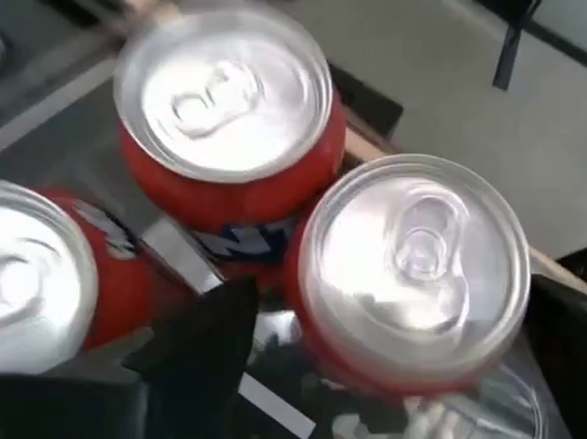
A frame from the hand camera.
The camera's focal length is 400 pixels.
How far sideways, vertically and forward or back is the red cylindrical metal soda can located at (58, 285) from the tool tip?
Should be 7.1 cm to the left, 1.5 cm up and 2.3 cm back.
